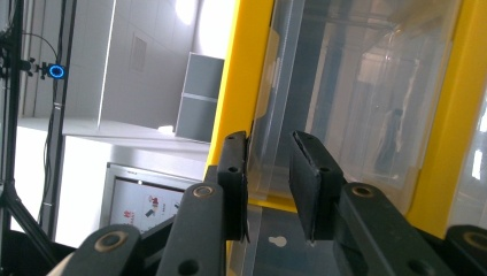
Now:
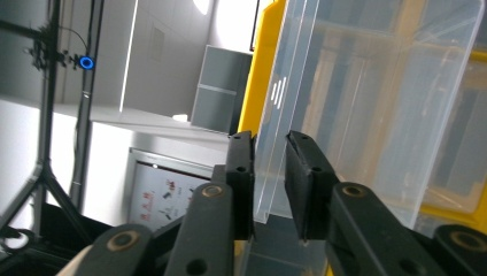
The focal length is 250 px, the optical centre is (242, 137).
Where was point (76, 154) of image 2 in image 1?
[47, 172]
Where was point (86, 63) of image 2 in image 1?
[56, 72]
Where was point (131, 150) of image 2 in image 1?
[109, 165]
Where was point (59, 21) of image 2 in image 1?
[22, 25]
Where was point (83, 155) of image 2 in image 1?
[55, 173]
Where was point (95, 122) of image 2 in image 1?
[69, 136]
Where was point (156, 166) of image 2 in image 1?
[141, 182]
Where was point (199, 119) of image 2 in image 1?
[183, 129]
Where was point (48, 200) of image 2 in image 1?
[12, 226]
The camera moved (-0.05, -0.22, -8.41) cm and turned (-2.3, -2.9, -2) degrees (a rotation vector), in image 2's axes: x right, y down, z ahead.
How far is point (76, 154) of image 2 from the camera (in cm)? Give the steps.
Same point in image 1: (47, 172)
Lens distortion: small
With the camera's turn undone = (47, 172) rotated by (2.3, 2.9, 2) degrees = (66, 154)
Parallax in x = 66 - 76 = -10 px
Pixels from centre = 66 - 242 = -176 px
Depth = (focal length * move right - pixels from centre * move ahead) / parallax = (250 * (-0.05) - (-176) * (-8.41)) / (-10) = (-12.5 - 1480.16) / (-10) = -1492.66 / (-10) = 149.3 cm
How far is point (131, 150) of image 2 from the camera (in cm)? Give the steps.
Same point in image 1: (109, 165)
Lens distortion: small
With the camera's turn undone = (109, 165) rotated by (2.3, 2.9, 2) degrees = (125, 150)
Parallax in x = 125 - 131 = -6 px, too small to triangulate
Depth: about 143.9 cm
